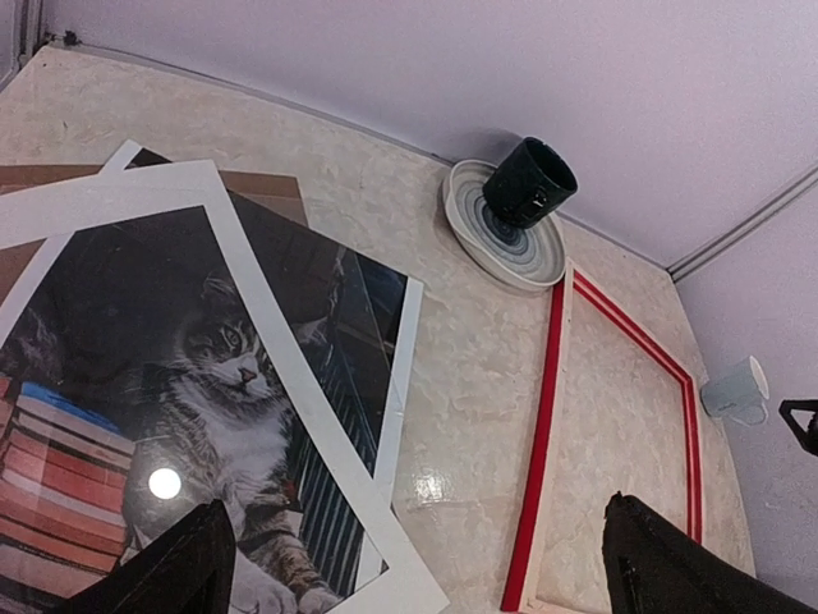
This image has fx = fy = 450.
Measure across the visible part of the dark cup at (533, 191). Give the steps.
True size ≈ 8.2 cm
Edge pixels: (503, 161), (552, 210)
Apparent size = √((552 - 503)² + (210 - 161)²) = 69 px
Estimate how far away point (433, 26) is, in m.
0.424
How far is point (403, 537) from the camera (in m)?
0.286
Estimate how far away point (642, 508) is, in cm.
8.1
